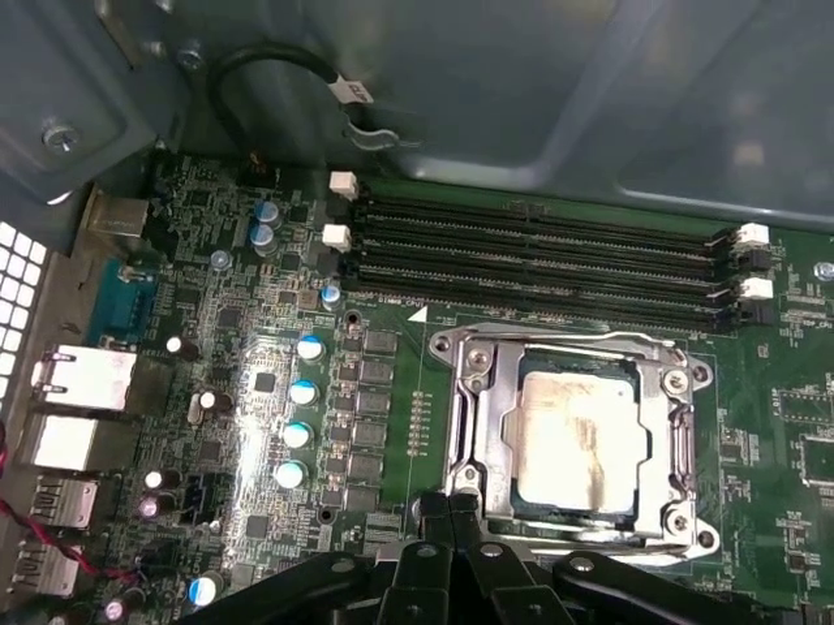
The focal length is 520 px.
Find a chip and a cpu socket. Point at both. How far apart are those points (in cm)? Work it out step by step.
Chip: pixel (265, 380), depth: about 17.5 cm
Cpu socket: pixel (571, 426), depth: about 17.1 cm
Offset in the image plane: about 10.3 cm
Depth offset = 17.5 - 17.1 = 0.4 cm
Total distance = sqrt(offset in the image plane^2 + depth offset^2) = sqrt(10.3^2 + 0.4^2) = 10.3 cm
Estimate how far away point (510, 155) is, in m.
0.19
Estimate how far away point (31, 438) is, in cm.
14.0
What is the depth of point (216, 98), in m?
0.15
